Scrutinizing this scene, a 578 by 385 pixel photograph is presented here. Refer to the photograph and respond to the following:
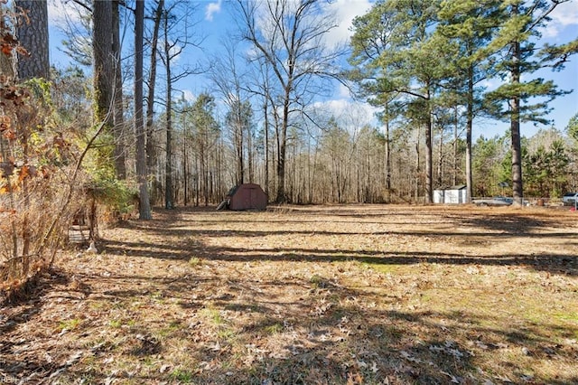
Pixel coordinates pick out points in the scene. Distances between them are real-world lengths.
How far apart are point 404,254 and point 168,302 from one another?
384 cm

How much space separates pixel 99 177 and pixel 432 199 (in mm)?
17080

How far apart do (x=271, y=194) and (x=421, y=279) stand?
19952 millimetres

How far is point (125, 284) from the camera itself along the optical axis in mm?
3346

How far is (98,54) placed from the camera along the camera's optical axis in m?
6.94

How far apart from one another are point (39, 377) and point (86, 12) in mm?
11914

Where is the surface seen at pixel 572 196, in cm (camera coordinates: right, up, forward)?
(1938, -28, 1916)

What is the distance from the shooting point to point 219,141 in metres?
23.0

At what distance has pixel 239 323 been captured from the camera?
2570 mm

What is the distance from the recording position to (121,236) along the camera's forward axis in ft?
20.2

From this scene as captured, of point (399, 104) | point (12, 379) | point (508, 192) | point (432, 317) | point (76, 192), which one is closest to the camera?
point (12, 379)

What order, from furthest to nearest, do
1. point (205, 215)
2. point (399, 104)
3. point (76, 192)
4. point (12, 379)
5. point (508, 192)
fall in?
point (508, 192), point (399, 104), point (205, 215), point (76, 192), point (12, 379)

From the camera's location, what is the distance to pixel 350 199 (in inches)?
1073

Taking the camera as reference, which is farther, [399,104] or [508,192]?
[508,192]

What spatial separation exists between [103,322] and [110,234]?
4395 mm

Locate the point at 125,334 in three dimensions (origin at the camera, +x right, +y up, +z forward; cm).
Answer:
(-135, -117, 230)

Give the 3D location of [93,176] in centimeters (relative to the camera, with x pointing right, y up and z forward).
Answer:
(-341, 28, 489)

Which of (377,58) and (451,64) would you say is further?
(377,58)

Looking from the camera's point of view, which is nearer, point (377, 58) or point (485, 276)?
point (485, 276)

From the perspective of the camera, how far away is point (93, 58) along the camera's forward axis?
7098 millimetres

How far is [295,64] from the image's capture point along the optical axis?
52.7 feet

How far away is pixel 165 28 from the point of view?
13633mm

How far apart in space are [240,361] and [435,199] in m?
22.8
